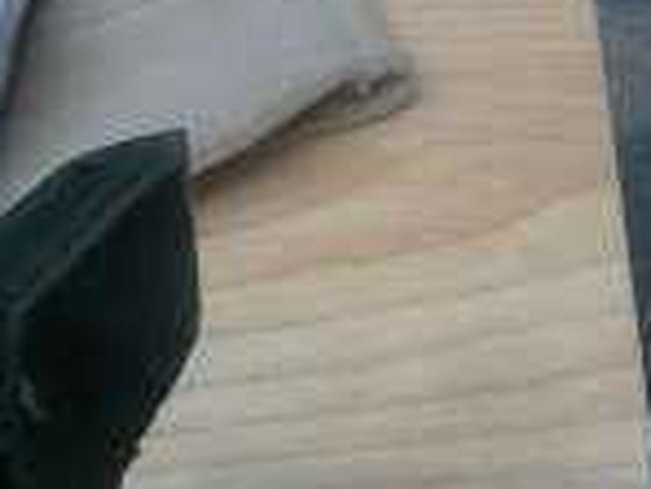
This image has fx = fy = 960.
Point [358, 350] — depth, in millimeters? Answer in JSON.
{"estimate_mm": 152}
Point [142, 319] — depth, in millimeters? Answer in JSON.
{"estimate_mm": 84}
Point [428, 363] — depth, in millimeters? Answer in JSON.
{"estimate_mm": 149}
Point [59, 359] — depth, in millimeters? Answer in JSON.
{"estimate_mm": 72}
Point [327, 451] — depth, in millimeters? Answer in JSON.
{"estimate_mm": 142}
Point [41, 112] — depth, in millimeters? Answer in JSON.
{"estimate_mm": 193}
